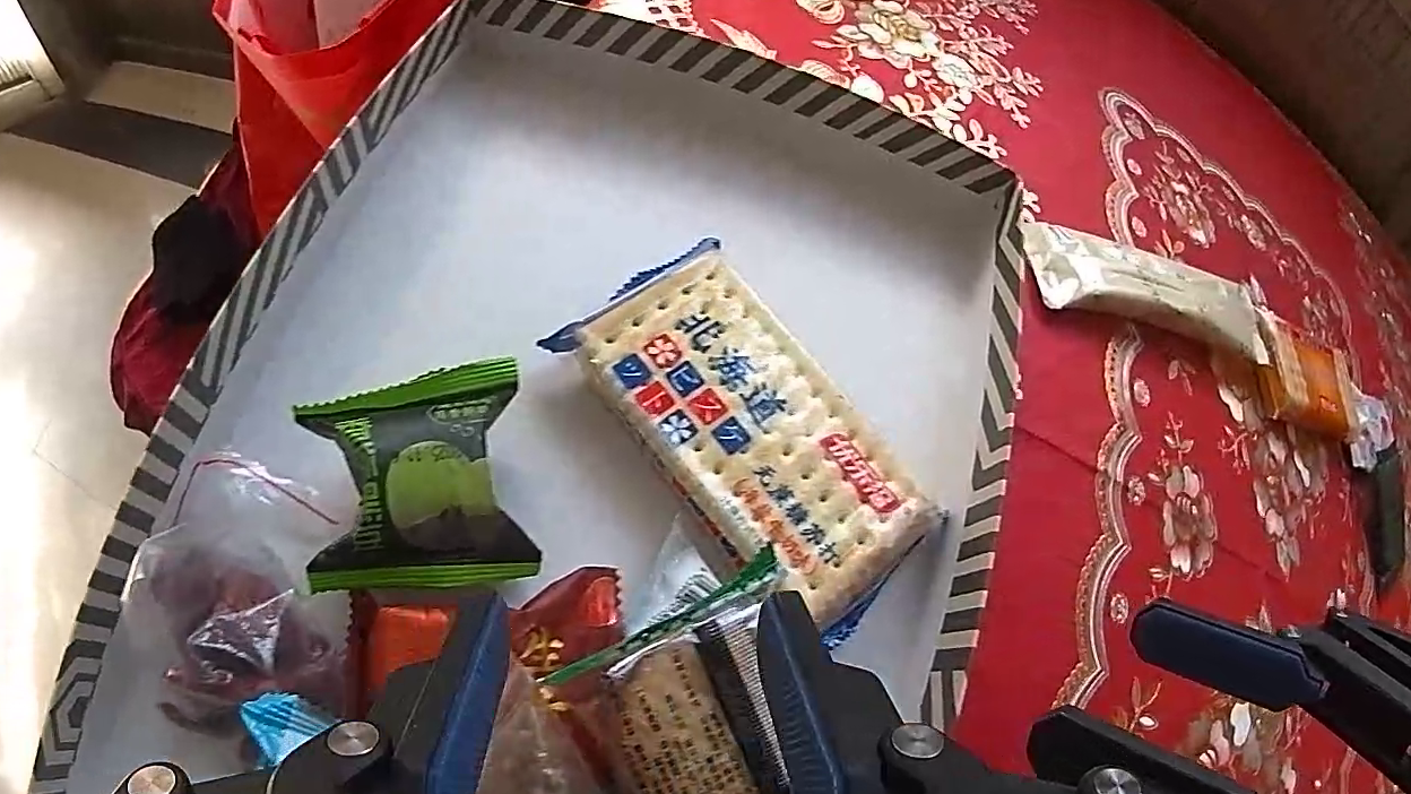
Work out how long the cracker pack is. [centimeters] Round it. 11 centimetres.
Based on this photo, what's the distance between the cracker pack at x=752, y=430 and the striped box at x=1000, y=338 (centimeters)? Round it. roughly 10 centimetres
